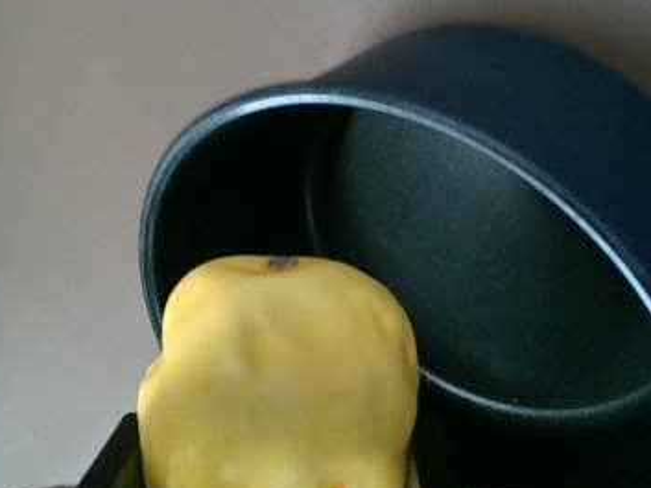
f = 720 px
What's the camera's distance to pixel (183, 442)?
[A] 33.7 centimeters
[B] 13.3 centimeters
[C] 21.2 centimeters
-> B
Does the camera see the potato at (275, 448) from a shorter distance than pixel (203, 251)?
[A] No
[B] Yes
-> B
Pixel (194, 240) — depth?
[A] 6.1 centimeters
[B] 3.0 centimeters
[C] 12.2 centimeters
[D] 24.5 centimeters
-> D
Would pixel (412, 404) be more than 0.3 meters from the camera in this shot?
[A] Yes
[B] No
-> B
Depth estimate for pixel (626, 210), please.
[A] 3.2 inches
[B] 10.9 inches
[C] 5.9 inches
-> C
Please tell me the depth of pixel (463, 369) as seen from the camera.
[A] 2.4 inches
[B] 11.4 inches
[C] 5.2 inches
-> B
